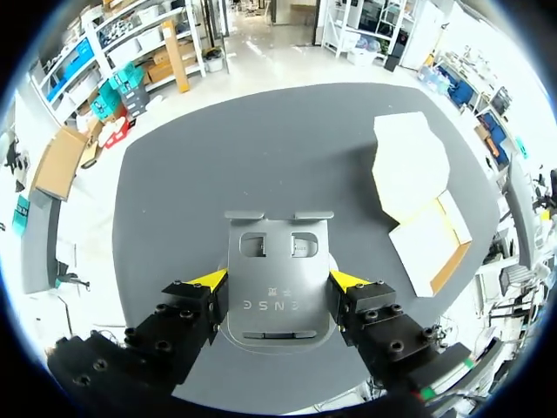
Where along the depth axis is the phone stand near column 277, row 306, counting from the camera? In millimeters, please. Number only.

89

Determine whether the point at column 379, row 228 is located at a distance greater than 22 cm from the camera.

Yes.

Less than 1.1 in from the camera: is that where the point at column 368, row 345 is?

No.

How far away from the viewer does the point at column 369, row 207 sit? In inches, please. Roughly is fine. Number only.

12

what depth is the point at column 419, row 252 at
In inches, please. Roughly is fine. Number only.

11

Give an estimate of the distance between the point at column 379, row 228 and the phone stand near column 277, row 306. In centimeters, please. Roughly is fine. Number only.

27

